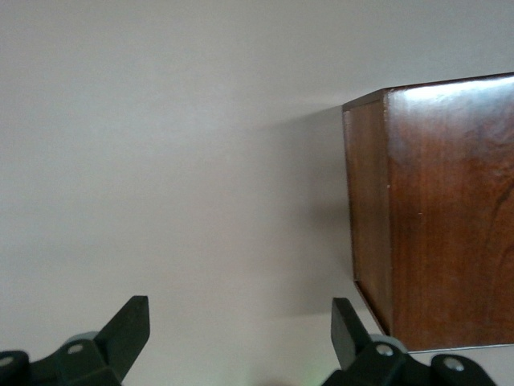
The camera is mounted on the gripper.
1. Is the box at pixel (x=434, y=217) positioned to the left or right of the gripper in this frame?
Easy: right.
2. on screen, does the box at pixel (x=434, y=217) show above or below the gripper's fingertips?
In the image, the box at pixel (x=434, y=217) is above the gripper's fingertips.
